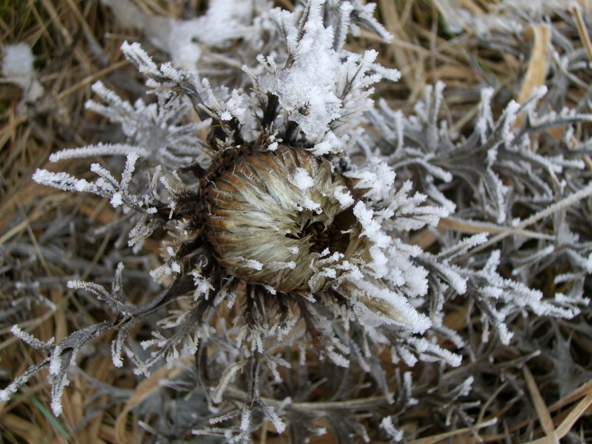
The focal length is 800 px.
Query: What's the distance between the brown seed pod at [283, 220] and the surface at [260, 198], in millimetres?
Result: 8 millimetres
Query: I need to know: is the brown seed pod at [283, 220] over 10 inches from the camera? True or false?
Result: false
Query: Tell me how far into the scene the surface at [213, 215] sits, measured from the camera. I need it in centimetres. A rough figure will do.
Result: 20 centimetres
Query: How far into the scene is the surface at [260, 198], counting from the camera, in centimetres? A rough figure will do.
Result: 20 centimetres
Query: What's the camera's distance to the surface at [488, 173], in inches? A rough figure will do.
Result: 10 inches
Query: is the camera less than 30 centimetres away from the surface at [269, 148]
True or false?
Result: true
